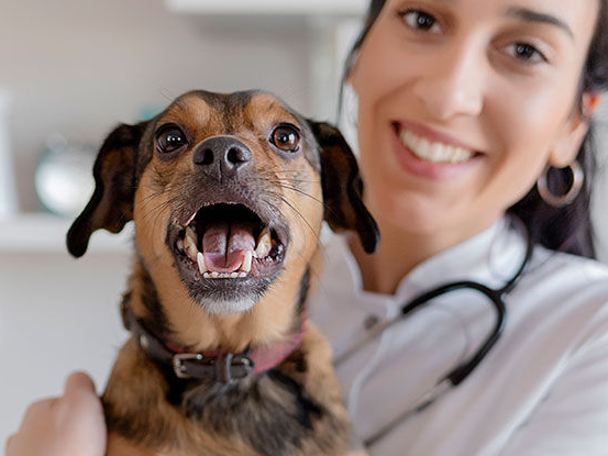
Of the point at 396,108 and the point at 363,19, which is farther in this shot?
the point at 363,19

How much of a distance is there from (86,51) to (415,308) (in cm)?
148

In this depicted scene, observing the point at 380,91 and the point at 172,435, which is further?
the point at 380,91

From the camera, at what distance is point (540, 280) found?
1.25 m

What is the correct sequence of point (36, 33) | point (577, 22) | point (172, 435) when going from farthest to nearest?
point (36, 33), point (577, 22), point (172, 435)

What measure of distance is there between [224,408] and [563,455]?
0.42 metres

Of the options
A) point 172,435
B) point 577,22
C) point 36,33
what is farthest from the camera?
point 36,33

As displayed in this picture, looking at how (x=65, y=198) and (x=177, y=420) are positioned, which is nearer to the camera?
(x=177, y=420)

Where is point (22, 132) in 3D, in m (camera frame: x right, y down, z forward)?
(-0.78, -0.27, 2.38)

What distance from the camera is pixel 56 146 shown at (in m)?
2.28

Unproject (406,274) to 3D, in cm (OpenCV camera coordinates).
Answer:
(17, 7, 136)

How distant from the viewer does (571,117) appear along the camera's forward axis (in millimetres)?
1228

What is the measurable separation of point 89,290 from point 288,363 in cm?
151

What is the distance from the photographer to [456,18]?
1129mm

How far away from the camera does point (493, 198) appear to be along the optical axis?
47.8 inches

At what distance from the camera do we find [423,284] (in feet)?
4.20

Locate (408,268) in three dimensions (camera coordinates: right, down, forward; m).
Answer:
(0.17, 0.07, 1.35)

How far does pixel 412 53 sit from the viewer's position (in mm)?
1173

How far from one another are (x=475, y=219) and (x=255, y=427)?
53 centimetres

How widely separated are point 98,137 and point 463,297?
1406 mm

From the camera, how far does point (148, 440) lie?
947mm

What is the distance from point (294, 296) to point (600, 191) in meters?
1.50

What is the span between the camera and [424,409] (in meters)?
1.17
